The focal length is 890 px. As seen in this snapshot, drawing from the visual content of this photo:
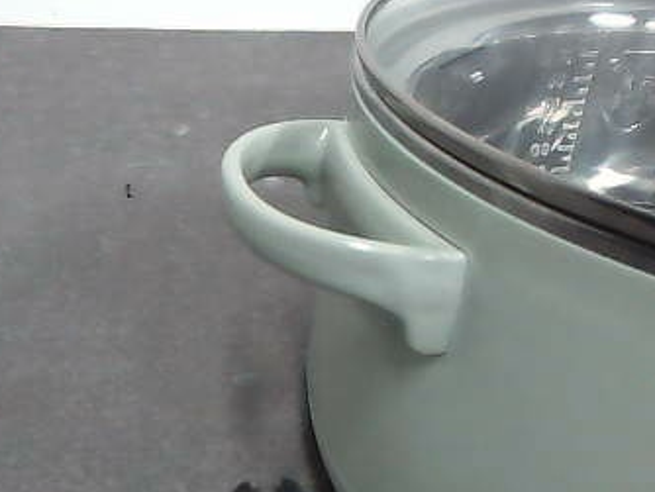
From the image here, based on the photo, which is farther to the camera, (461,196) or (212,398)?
(212,398)

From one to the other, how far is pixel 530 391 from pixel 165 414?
0.583 feet

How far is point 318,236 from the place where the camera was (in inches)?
7.18

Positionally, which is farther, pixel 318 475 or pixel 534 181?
pixel 318 475

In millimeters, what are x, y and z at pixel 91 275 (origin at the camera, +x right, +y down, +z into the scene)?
(-107, 13, 398)

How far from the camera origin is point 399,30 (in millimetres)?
269

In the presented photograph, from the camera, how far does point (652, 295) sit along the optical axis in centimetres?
15.4

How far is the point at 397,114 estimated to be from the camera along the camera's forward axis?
0.200 metres

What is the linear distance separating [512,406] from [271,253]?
59mm

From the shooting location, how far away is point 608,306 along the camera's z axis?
160 mm

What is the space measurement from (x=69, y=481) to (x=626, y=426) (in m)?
0.191

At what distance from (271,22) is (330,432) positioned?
0.537 metres

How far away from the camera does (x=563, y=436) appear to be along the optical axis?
0.569 ft

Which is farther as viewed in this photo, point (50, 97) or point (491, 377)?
point (50, 97)

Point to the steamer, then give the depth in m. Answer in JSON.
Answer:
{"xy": [606, 471], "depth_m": 0.170}

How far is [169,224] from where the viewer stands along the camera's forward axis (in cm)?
44.4

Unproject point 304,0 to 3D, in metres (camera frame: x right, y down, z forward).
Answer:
(-0.019, -0.197, 0.730)

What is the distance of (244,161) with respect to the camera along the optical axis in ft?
0.697
